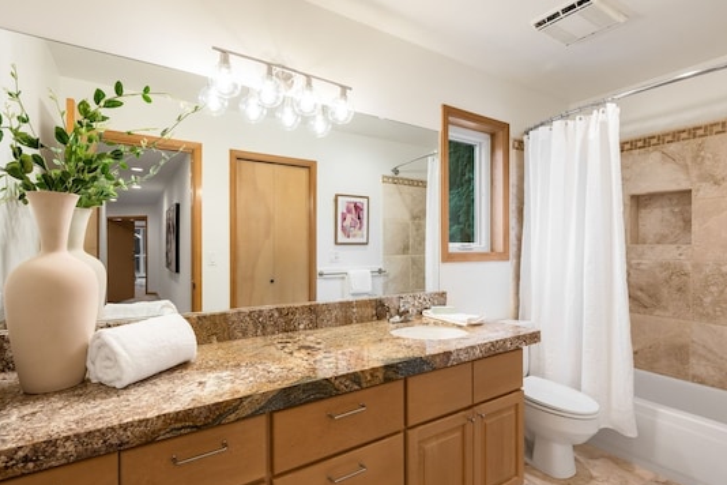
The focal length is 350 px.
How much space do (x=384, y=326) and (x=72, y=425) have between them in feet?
4.21

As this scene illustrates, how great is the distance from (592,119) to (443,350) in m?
1.85

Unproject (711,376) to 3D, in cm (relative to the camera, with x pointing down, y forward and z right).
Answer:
(85, 242, 217)

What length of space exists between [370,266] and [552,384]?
4.31 feet

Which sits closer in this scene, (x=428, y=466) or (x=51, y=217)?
(x=51, y=217)

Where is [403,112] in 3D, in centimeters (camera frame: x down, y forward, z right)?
(-74, 206, 22)

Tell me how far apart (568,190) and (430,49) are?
4.08ft

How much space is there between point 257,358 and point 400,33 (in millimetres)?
1856

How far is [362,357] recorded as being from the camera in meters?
1.25

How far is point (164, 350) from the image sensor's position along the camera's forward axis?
1.02m

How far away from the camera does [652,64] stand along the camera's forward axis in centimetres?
248

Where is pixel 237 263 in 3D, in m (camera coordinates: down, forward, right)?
(0.09, 1.52, -0.56)

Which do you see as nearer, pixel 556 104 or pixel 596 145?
pixel 596 145

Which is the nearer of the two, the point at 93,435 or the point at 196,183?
the point at 93,435

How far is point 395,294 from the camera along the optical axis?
2.00 meters

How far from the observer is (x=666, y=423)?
6.77 ft

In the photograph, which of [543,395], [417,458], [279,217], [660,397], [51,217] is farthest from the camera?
[660,397]

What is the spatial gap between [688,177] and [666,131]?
1.17ft

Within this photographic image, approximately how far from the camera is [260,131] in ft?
5.25

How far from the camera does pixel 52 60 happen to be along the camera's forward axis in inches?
45.0

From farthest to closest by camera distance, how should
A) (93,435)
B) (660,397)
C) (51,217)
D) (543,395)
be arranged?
1. (660,397)
2. (543,395)
3. (51,217)
4. (93,435)

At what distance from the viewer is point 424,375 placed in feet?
4.32

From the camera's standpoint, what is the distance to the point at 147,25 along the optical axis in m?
1.32
